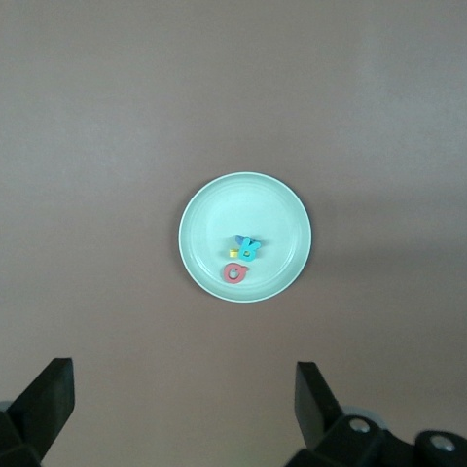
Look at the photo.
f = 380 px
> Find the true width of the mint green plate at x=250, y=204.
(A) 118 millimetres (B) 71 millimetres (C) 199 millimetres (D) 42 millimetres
(C) 199 millimetres
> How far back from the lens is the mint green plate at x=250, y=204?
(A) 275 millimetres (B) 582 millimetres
(B) 582 millimetres
